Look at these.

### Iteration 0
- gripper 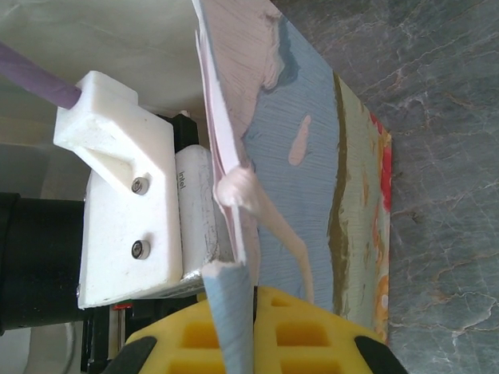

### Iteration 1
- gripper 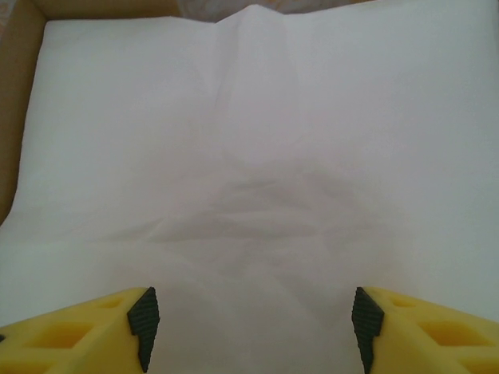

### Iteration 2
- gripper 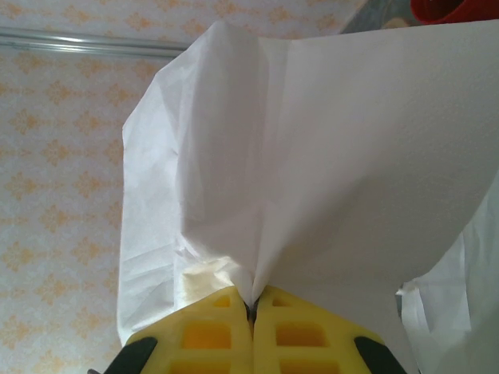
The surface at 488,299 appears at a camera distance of 9.1 inches.
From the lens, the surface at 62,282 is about 24.9 inches away.
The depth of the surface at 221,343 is 2.8 inches.
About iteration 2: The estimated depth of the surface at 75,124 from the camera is 27.5 inches.
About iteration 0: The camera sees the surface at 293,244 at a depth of 4.5 inches.
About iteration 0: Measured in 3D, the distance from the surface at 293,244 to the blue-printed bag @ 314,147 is 1.7 inches.
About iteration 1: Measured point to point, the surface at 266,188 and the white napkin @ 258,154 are 0.5 inches apart.
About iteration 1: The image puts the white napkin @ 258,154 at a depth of 4.6 inches.
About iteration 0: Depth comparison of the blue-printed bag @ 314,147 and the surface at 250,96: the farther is the blue-printed bag @ 314,147.
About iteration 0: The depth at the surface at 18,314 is 4.8 inches.
